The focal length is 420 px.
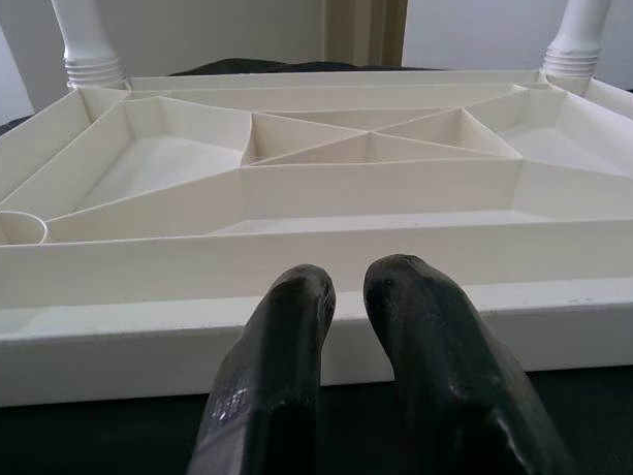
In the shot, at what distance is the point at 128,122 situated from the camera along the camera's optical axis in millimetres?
263

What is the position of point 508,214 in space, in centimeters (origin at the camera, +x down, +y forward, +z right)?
(-1.1, 18.8, 8.7)

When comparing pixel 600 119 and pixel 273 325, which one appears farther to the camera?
pixel 600 119

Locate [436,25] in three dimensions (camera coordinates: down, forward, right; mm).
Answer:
(-272, 530, 154)

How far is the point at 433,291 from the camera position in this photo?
7.2 centimetres

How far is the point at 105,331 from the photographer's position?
0.106 meters

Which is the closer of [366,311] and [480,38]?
[366,311]

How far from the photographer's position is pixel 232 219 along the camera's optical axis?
19.4 cm

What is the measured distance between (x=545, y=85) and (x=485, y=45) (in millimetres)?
252

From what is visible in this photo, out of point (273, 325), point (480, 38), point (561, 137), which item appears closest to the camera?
point (273, 325)

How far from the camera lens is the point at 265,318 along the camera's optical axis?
0.230ft

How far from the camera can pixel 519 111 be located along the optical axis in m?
0.273

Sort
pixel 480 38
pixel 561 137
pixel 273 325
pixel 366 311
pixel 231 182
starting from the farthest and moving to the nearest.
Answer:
pixel 480 38, pixel 561 137, pixel 231 182, pixel 366 311, pixel 273 325

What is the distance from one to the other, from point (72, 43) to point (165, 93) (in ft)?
0.225

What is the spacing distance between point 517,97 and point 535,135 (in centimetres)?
2.8

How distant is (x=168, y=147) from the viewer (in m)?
0.255

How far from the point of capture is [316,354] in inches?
2.65

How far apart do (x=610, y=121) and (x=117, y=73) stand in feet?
1.022

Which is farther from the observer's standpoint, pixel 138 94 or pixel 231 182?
pixel 138 94

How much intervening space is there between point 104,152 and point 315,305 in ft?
0.658

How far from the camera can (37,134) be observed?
0.202 metres

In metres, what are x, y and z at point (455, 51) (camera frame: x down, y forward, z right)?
(-0.238, 0.529, 0.178)
